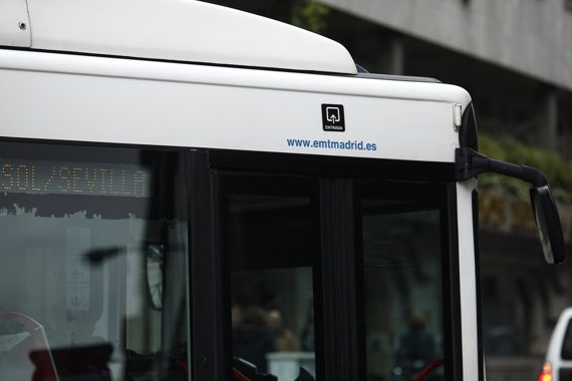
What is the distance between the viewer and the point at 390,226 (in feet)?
44.8

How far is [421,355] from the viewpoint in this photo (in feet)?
66.2

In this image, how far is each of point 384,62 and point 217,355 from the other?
35815mm

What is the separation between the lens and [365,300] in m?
13.2

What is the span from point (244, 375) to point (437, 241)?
5.86 ft

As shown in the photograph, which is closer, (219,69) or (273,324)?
(219,69)

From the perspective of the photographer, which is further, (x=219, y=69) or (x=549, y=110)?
(x=549, y=110)

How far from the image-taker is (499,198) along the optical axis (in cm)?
5081

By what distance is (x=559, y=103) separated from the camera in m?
64.8

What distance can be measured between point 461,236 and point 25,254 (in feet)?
9.91

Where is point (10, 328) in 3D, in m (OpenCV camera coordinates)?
(-1.12, 0.56, 11.33)

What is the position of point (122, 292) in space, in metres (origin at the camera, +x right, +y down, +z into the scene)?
(-0.69, 0.43, 11.85)

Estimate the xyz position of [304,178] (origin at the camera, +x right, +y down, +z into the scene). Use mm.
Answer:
(86, -54, 13008)

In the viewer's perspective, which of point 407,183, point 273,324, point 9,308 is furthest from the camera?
point 273,324

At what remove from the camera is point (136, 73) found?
1227 cm

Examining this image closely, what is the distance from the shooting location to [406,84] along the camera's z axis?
13730mm

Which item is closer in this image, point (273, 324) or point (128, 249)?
point (128, 249)

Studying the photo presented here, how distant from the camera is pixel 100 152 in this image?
1196 cm

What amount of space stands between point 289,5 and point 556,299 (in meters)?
20.8

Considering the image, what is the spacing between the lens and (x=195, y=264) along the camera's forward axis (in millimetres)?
12295

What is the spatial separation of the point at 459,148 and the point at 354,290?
120 centimetres

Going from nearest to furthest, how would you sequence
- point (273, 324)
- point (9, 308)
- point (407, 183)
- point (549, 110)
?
point (9, 308) → point (407, 183) → point (273, 324) → point (549, 110)

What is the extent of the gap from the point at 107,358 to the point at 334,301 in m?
1.57
